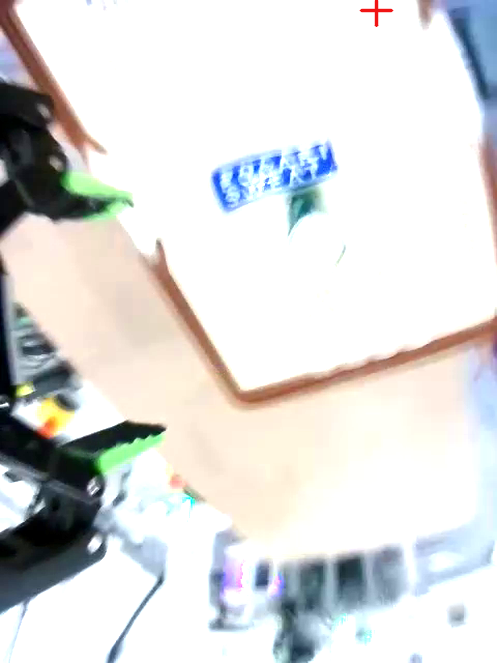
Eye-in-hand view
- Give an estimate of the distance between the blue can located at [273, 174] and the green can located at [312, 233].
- Roughly 9.5cm
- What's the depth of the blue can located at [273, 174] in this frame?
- Roughly 34.7cm
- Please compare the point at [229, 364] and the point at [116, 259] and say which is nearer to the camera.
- The point at [229, 364]
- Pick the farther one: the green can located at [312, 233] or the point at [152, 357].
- The point at [152, 357]
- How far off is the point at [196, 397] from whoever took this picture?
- Roughly 59.9cm
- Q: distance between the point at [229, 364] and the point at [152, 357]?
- Roughly 29.2cm
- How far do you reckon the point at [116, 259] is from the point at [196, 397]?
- Roughly 25.5cm
